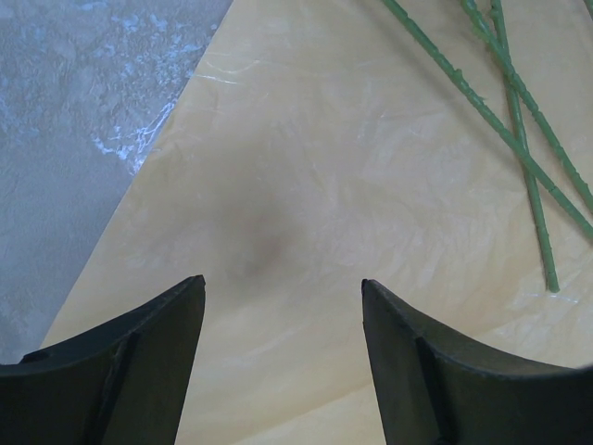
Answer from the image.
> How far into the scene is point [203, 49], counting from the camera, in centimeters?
around 18.9 cm
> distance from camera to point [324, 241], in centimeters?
around 22.3 cm
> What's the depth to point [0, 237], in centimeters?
around 21.0 cm
